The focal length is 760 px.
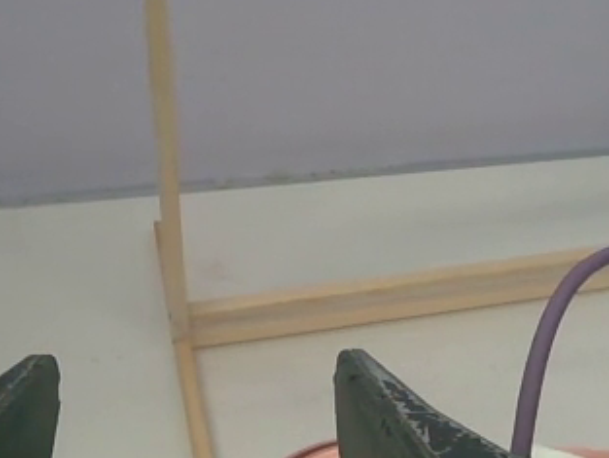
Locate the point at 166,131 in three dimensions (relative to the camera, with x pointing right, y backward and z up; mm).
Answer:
(-87, -469, 61)

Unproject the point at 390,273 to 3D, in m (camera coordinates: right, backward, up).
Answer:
(0.075, -0.685, -0.040)

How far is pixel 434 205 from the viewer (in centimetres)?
76.4

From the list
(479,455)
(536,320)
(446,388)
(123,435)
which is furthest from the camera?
(536,320)

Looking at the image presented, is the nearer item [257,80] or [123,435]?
[123,435]

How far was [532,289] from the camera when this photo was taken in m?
0.663

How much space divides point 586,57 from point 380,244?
0.996ft

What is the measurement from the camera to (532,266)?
25.46 inches

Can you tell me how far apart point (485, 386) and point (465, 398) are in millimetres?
21

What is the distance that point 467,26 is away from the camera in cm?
75.3

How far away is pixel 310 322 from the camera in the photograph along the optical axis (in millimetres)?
618

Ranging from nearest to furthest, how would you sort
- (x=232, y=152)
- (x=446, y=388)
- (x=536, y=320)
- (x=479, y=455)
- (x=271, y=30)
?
(x=479, y=455), (x=446, y=388), (x=536, y=320), (x=271, y=30), (x=232, y=152)

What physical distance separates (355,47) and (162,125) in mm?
329

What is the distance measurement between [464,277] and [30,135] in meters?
0.431

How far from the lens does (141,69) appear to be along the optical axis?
2.322ft

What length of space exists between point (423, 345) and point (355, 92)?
28.0 cm

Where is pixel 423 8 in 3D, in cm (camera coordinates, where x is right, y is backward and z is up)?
(11.1, -73.3, 20.8)

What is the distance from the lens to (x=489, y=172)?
0.809 meters

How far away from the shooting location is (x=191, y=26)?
0.694 meters

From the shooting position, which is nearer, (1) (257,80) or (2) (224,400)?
(2) (224,400)

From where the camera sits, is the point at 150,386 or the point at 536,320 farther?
the point at 536,320

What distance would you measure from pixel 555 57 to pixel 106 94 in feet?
1.493

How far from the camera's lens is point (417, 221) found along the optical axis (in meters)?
0.743
